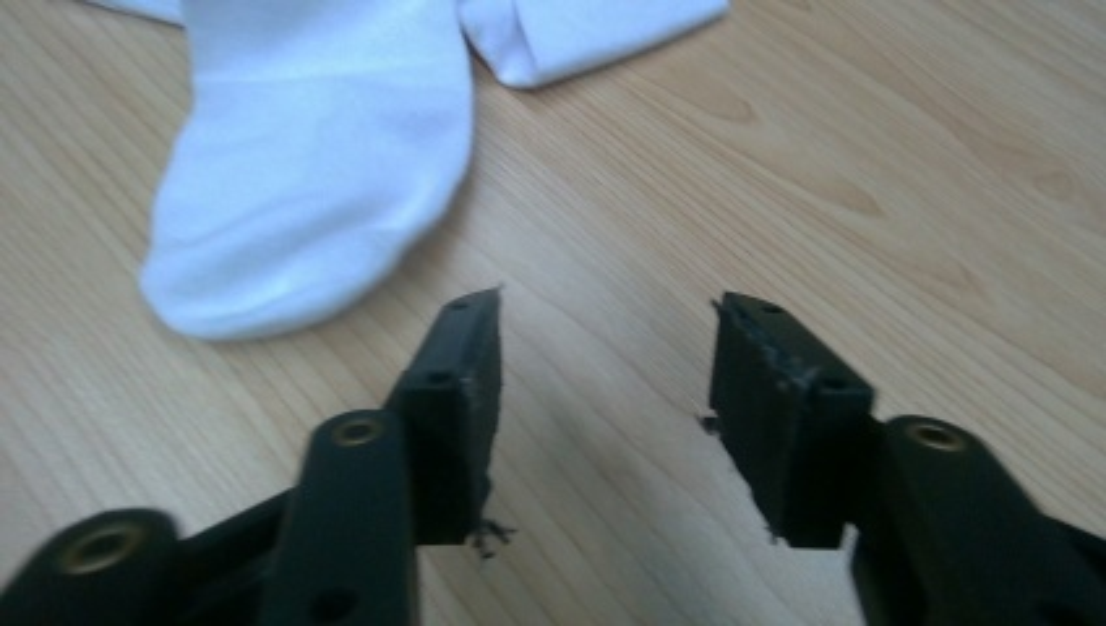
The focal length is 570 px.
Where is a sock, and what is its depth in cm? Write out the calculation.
Location: (319, 160)
Edges: (168, 169), (463, 169)
Size in pixels = 463 − 168 = 295 px
Real size ≈ 8.0 cm
Distance from the camera = focal length × real size ÷ size in pixels = 570 × 8.0 ÷ 295 = 15.5 cm
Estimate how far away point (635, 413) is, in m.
0.144
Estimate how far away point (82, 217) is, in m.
0.149
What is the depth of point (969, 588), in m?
0.048
